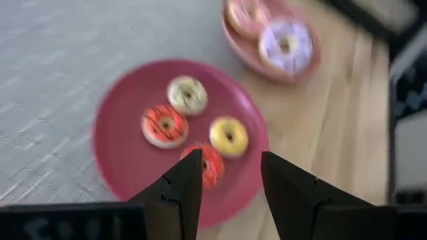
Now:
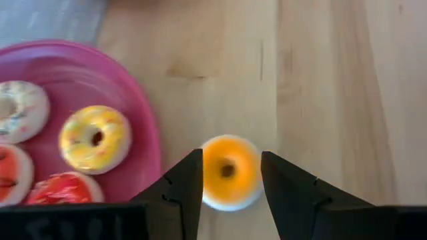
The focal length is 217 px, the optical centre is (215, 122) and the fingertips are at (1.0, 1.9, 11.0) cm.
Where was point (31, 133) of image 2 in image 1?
[195, 114]
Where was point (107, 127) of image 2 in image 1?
[239, 134]
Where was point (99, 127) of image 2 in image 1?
[236, 132]
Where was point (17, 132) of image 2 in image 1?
[193, 109]
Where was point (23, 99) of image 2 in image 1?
[200, 93]
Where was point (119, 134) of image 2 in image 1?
[243, 142]
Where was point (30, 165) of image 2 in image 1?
[188, 129]
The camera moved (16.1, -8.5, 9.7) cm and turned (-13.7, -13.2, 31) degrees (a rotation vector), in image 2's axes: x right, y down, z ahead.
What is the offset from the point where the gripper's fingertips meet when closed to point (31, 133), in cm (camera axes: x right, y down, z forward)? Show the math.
Same point in image 1: (195, 114)
Lens distortion: small
With the camera's turn undone = (195, 114) rotated by (13.7, 13.2, -31) degrees = (228, 61)
Disparity in x = 228 - 31 = 197 px
Pixels from centre = 228 - 215 = 13 px
Depth = (focal length * move right - pixels from centre * move ahead) / disparity = (217 * 16.1 - 13 * 9.7) / 197 = (3493.7 - 126.1) / 197 = 3367.6 / 197 = 17.1 cm
Right of the camera: about -14.7 cm
Down from the camera: about 0.9 cm
From the fingertips = (right, down, depth) - fingertips = (-14.7, 0.9, 17.1) - (1.0, 1.9, 11.0) = (-15.7, -1.0, 6.1) cm
Between the fingers? no
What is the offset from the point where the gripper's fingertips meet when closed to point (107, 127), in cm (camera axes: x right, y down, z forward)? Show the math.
Same point in image 1: (239, 134)
Lens distortion: small
With the camera's turn undone = (239, 134) rotated by (13.7, 13.2, -31) degrees = (279, 54)
Disparity in x = 279 - 107 = 172 px
Pixels from centre = 279 - 215 = 64 px
Depth = (focal length * move right - pixels from centre * move ahead) / disparity = (217 * 16.1 - 64 * 9.7) / 172 = (3493.7 - 620.8) / 172 = 2872.9 / 172 = 16.7 cm
Right of the camera = (x - centre x) * depth / focal length = (107 - 215) * 16.7 / 217 = -8.3 cm
Down from the camera = (y - centre y) * depth / focal length = (127 - 122) * 16.7 / 217 = 0.4 cm
From the fingertips = (right, down, depth) - fingertips = (-8.3, 0.4, 16.7) - (1.0, 1.9, 11.0) = (-9.3, -1.5, 5.7) cm
Between the fingers? no
